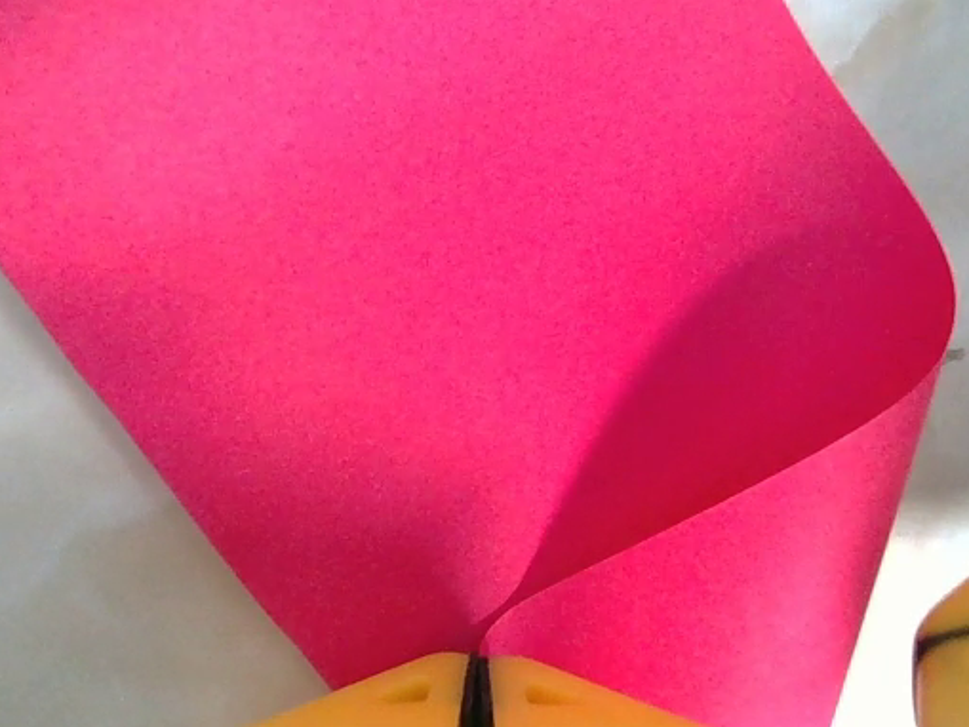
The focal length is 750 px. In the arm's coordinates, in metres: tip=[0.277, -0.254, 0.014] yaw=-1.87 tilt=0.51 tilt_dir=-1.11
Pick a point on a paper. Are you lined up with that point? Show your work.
Paper: at (505, 288)
Going straight down, the gripper lands at: (476, 687)
Gap right in the picture ~ 0.002 m
Gap up in the picture ~ 0.050 m
Picture right, in the arm's axes = (cos(yaw), sin(yaw)) = (cos(-1.87), sin(-1.87)) = (-0.295, -0.956)
Picture up, in the arm's axes = (-sin(yaw), cos(yaw)) = (0.956, -0.295)
Move = gap right * picture right + gap up * picture up = 0.002 * (-0.295, -0.956) + 0.050 * (0.956, -0.295) = (0.047, -0.017) m
New position = tip + move = (0.277, -0.254) + (0.047, -0.017) = (0.324, -0.271) m
Distance to move = sqrt(0.047**2 + (-0.017)**2) = 0.050 m
Lined up (within 0.02 m)? 0.050 >= 0.02, so no
